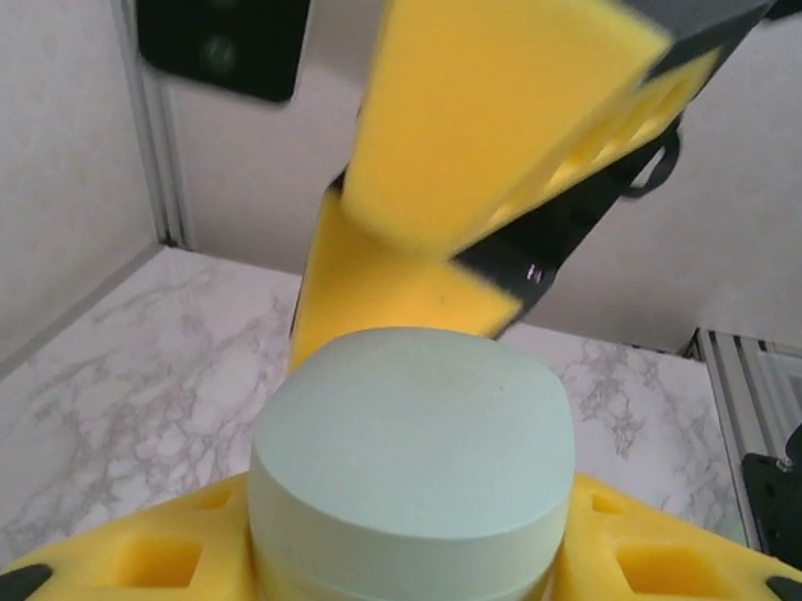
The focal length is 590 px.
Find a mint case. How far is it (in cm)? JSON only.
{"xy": [413, 526], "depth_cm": 5.4}
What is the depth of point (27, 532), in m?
0.449
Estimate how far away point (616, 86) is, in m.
0.064
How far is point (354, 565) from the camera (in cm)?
5.5
